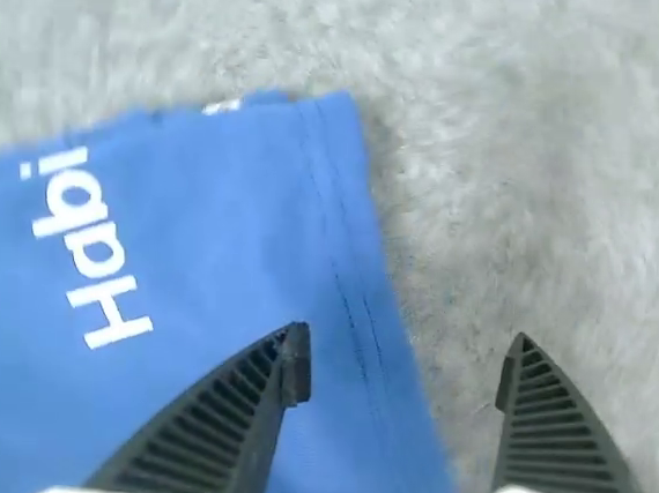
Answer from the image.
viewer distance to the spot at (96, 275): 0.16 m
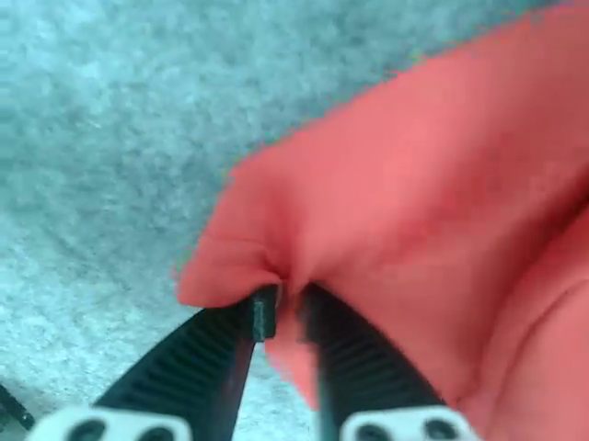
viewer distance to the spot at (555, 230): 0.09 m
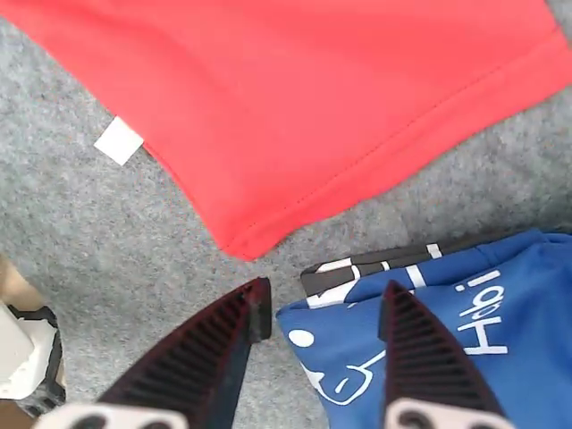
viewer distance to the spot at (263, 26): 0.16 m
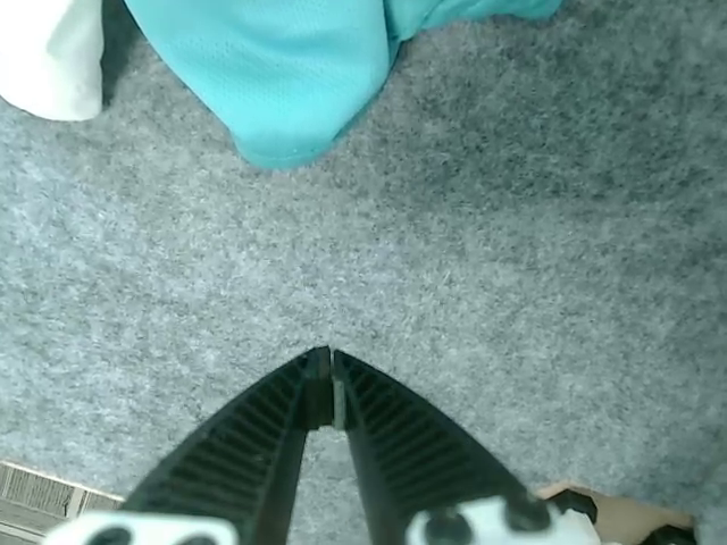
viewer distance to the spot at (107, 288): 0.19 m
